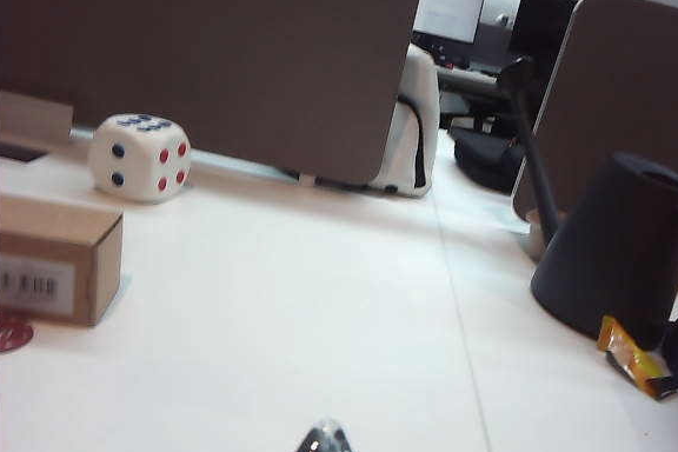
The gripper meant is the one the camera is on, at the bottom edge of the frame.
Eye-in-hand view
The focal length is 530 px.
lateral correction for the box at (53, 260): left
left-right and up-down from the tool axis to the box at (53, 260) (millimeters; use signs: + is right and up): (-219, -136)
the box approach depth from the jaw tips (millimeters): 236
